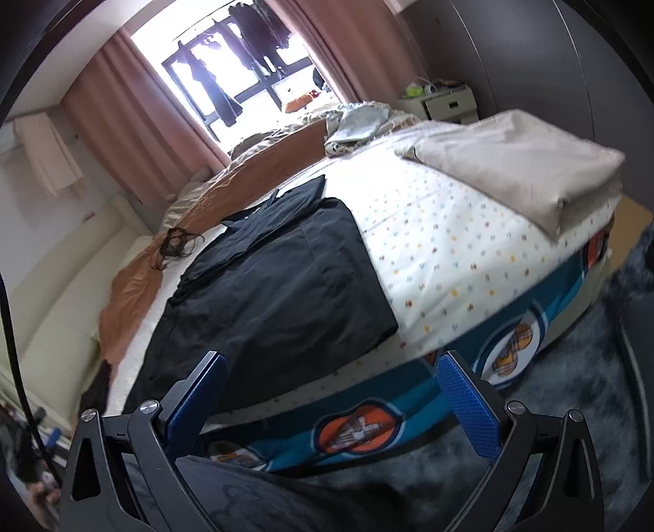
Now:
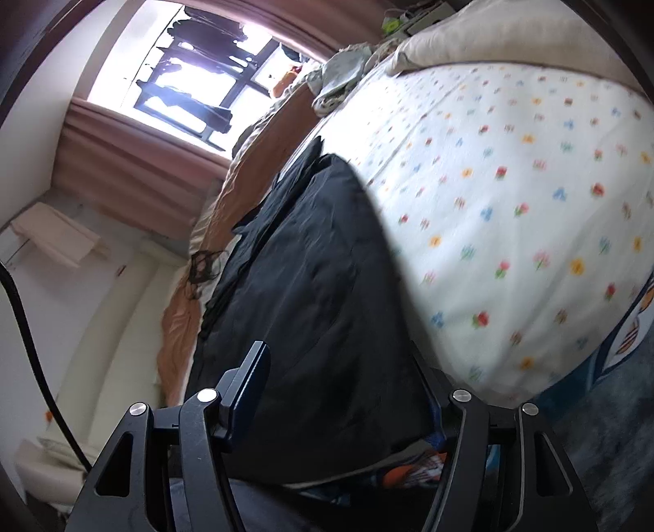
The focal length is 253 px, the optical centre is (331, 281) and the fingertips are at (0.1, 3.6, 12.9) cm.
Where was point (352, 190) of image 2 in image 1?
[354, 232]
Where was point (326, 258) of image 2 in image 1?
[335, 265]
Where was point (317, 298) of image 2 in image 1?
[327, 284]
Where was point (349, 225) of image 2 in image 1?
[357, 252]
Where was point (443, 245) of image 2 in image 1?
[399, 274]
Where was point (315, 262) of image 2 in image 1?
[326, 266]
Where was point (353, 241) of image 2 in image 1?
[359, 261]
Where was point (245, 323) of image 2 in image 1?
[247, 293]
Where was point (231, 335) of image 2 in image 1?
[230, 301]
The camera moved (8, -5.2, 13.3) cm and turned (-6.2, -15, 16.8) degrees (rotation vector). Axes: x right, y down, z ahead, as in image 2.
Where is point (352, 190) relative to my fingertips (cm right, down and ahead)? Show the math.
In image 1: (354, 232)
Lens distortion: small
With the camera's turn undone = (354, 232) rotated by (6.2, 15, -16.8) degrees = (404, 184)
Parallax in x = 404 - 352 = 52 px
Pixels from centre = 404 - 331 = 73 px
Depth = (focal length * move right - pixels from centre * move ahead) / parallax = (253 * 8 - 73 * 13.3) / 52 = (2024 - 970.9) / 52 = 1053.1 / 52 = 20.3 cm
Right of the camera ~ 1.7 cm
Down from the camera ~ -7.7 cm
Offset = (right, down, depth) - fingertips = (1.7, -7.7, 20.3) - (0.1, 3.6, 12.9) = (1.6, -11.3, 7.4) cm
Is that point where the fingertips would close? no
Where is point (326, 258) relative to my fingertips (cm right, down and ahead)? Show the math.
In image 1: (335, 265)
Lens distortion: small
With the camera's turn undone = (335, 265) rotated by (6.2, 15, -16.8) degrees = (393, 226)
Parallax in x = 393 - 326 = 67 px
Pixels from centre = 393 - 331 = 62 px
Depth = (focal length * move right - pixels from centre * move ahead) / parallax = (253 * 8 - 62 * 13.3) / 67 = (2024 - 824.6) / 67 = 1199.4 / 67 = 17.9 cm
Right of the camera = (x - centre x) * depth / focal length = (326 - 331) * 17.9 / 253 = -0.4 cm
Down from the camera = (y - centre y) * depth / focal length = (258 - 281) * 17.9 / 253 = -1.6 cm
Offset = (right, down, depth) - fingertips = (-0.4, -1.6, 17.9) - (0.1, 3.6, 12.9) = (-0.5, -5.2, 5.0) cm
Is that point where the fingertips would close? no
